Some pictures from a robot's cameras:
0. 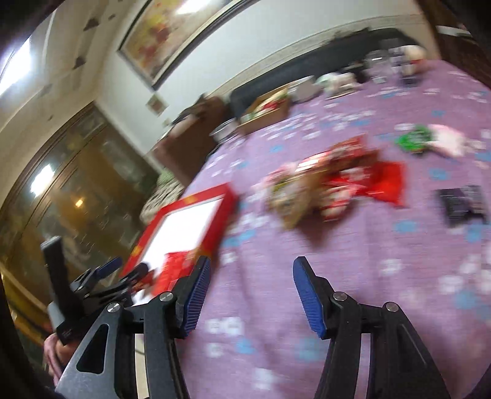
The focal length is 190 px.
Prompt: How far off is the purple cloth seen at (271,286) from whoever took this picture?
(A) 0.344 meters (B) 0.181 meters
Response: B

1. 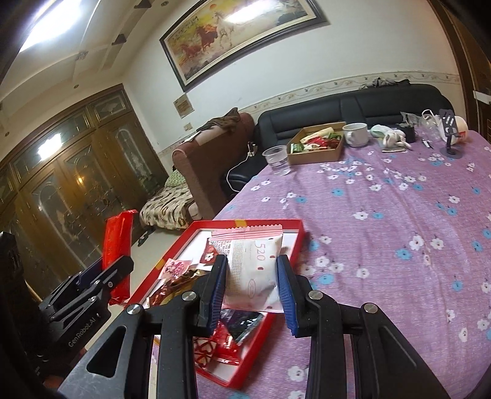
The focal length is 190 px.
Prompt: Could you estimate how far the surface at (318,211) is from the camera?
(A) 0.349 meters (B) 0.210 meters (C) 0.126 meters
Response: A

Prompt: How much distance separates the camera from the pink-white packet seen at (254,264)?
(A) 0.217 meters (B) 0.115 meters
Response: B

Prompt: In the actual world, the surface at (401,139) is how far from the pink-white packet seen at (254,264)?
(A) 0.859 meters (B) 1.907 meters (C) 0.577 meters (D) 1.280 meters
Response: C

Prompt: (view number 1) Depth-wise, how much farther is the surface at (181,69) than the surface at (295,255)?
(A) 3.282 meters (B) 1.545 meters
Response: B

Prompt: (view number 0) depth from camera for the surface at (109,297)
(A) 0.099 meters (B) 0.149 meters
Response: B

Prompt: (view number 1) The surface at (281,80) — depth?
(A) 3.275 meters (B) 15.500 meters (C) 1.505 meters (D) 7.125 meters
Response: C

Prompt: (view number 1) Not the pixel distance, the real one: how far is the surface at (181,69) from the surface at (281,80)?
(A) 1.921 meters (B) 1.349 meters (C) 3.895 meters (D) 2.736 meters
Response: B

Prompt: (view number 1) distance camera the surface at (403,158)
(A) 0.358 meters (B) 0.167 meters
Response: A

